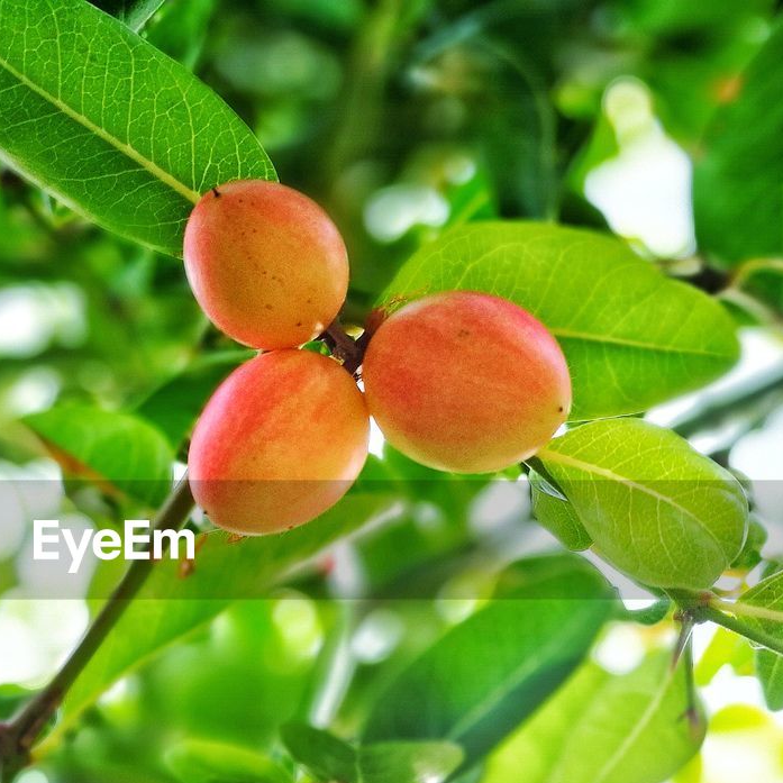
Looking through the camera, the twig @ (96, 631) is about 8.2 in away.
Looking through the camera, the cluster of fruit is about 6.3 in away.
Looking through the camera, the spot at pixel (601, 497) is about 6.4 in away.
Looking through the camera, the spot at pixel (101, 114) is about 6.8 in away.
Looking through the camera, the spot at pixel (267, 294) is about 6.3 in away.
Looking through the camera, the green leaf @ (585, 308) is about 7.2 in away.
